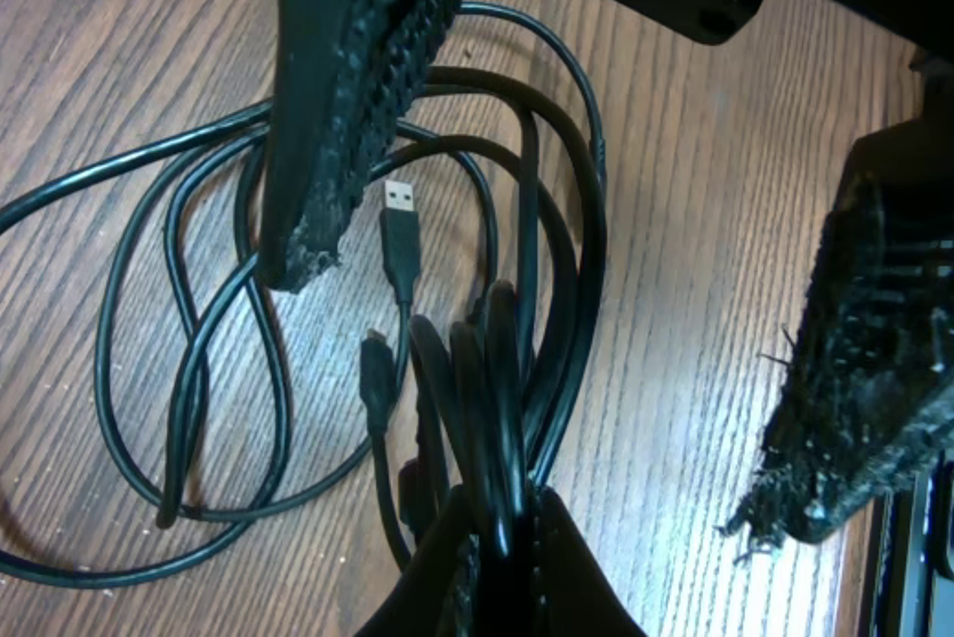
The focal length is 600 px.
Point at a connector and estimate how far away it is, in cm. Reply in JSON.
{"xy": [397, 217], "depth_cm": 23.4}
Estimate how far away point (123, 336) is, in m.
0.206
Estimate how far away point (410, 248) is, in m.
0.233
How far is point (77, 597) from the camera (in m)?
0.189
